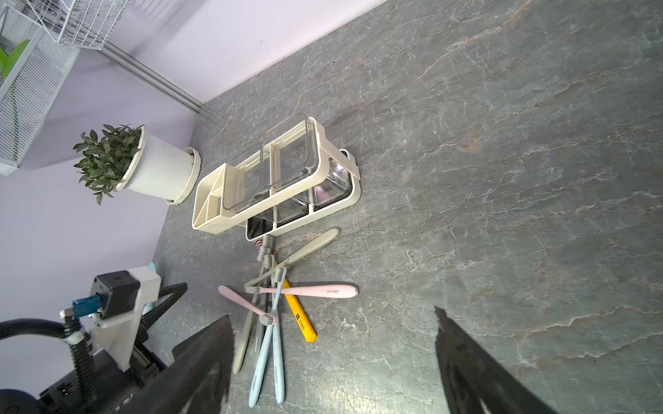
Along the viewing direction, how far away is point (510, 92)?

That's 26.1 cm.

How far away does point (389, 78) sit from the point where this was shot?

Somewhere near 36.5 cm.

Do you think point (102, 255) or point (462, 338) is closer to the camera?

Point (462, 338) sits closer.

